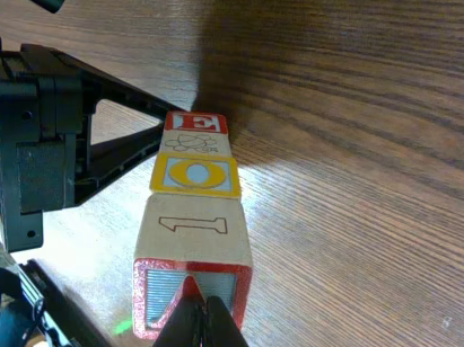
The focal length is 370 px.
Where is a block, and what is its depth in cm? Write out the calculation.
Pixel: (200, 175)
Edges: (153, 171), (238, 178)
Span in pixels = sqrt((238 - 153)^2 + (178 - 171)^2) = 85 px
Actual span: about 3.0 cm
Distance = focal length * actual span / span in pixels = 370 * 3.0 / 85 = 13.1 cm
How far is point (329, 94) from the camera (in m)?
0.150
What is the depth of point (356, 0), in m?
0.133
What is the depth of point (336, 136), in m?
0.152
